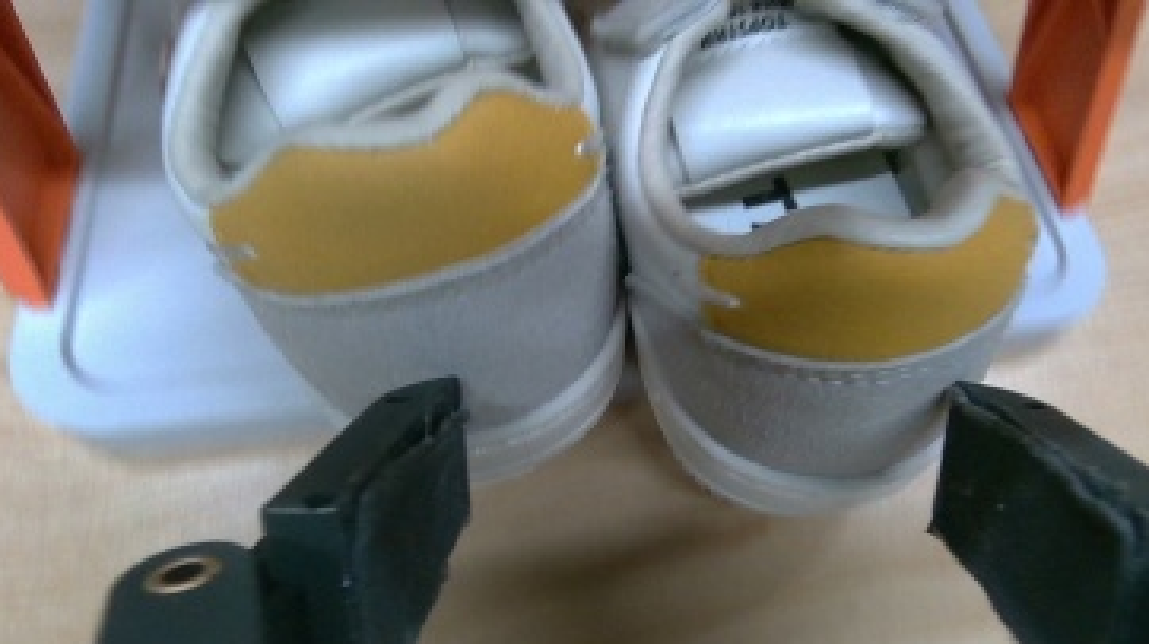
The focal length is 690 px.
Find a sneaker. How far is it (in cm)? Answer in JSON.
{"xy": [385, 153], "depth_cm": 6.5}
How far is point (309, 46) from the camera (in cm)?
10.7
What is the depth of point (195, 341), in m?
0.144
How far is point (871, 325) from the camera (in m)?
0.091
